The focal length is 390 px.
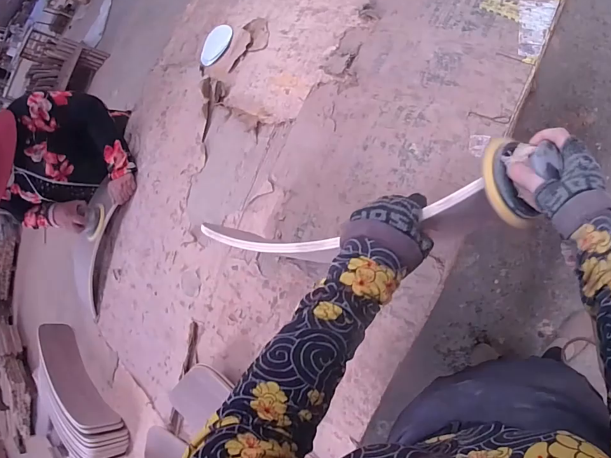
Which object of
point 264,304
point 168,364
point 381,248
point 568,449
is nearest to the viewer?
point 568,449

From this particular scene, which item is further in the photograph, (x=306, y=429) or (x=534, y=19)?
(x=534, y=19)

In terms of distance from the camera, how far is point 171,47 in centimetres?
117.6

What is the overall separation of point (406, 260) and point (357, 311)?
0.284ft

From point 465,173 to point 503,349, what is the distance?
89.2 centimetres

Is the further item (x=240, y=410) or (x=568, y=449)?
(x=240, y=410)

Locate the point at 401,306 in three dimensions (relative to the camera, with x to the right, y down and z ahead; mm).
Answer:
(161, 130, 639)

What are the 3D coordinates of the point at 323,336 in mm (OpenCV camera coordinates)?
(17, 112, 400)

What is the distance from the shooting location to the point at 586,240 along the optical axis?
0.315 meters

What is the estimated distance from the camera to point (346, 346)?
0.411 meters

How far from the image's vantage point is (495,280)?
1261mm

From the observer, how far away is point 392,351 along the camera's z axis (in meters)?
0.641

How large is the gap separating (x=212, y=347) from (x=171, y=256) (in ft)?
0.897

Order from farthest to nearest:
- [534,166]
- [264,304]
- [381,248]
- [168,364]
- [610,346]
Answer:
[168,364] → [264,304] → [381,248] → [534,166] → [610,346]

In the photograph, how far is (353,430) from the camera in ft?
2.141

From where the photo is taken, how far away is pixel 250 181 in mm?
862

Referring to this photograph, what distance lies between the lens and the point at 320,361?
386 millimetres

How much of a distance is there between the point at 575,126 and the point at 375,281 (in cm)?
121.9

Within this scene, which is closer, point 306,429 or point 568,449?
point 568,449

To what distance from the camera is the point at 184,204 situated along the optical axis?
0.993 m

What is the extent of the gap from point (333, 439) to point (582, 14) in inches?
69.65

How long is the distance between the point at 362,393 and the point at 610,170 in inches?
46.22

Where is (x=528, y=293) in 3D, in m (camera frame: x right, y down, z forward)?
(0.769, 0.213, 1.188)
